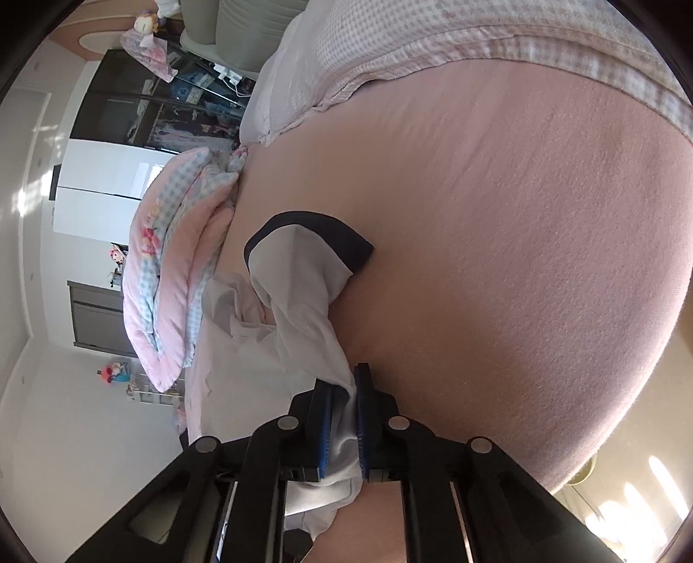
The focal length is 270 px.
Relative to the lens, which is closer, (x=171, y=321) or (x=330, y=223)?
(x=330, y=223)

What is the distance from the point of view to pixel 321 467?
2.65 inches

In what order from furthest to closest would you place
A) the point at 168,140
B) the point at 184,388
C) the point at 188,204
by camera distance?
the point at 184,388 → the point at 168,140 → the point at 188,204

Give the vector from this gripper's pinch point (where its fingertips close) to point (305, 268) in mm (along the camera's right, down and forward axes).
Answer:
(-21, -52, 1)

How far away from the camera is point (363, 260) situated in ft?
0.46

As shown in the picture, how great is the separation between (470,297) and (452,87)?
4.56 inches

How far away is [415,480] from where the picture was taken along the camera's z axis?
5.4 cm

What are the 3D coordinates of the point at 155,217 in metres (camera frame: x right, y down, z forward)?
(-0.590, -0.259, 0.643)

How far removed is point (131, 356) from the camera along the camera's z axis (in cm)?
249.3

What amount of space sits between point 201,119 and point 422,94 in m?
2.13

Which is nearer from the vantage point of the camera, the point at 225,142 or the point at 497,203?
the point at 497,203

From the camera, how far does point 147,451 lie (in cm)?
173.9

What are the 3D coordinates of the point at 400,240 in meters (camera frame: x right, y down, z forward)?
(0.026, -0.029, 0.125)

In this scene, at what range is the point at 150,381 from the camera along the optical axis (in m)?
2.30

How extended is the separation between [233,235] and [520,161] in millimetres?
657

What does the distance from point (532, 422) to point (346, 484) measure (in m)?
0.09

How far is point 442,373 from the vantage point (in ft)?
0.31

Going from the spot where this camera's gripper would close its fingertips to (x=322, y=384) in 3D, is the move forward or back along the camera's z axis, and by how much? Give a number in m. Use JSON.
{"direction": "back", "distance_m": 0.024}

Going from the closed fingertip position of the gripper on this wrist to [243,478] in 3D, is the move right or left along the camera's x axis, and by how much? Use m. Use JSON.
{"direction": "left", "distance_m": 0.027}

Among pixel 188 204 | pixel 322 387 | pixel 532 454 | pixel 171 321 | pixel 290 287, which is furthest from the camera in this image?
pixel 171 321

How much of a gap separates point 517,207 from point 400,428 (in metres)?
0.08

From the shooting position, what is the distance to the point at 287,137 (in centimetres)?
40.0

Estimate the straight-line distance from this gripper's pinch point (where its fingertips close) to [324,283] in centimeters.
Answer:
4.7

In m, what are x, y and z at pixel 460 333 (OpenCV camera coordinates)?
(0.041, 0.012, 0.091)

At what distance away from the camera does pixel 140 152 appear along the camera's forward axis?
4.299 feet

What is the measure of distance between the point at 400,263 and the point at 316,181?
15.8 centimetres
